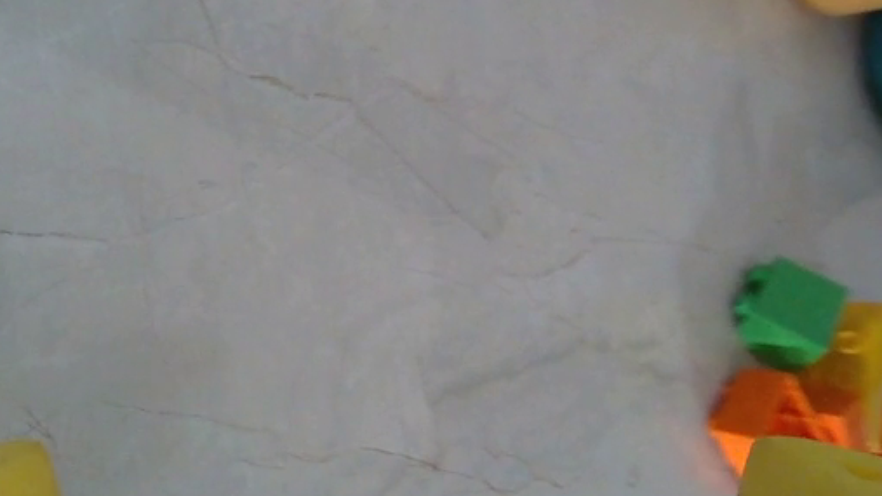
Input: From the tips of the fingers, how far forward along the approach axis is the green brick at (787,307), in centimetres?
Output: 15.5 cm
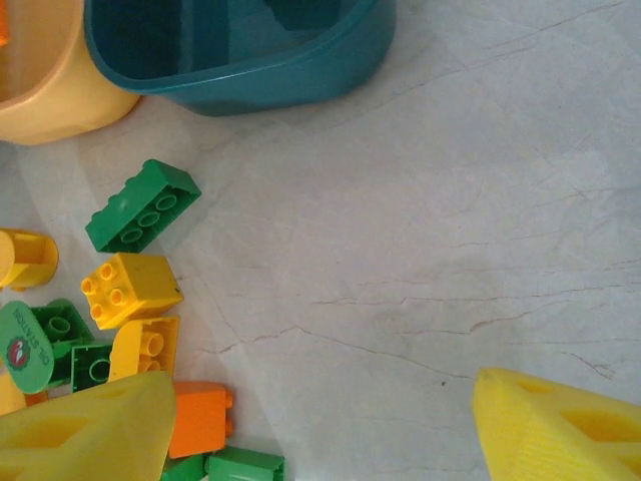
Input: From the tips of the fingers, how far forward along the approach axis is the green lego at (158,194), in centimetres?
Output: 14.9 cm
